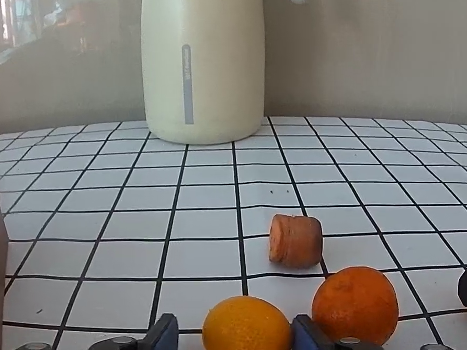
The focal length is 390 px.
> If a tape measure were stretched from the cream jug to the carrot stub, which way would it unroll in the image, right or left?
right
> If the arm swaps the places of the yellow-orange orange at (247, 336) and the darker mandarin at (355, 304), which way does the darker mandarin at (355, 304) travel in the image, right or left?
left
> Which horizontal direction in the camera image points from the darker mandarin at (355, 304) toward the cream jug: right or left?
left
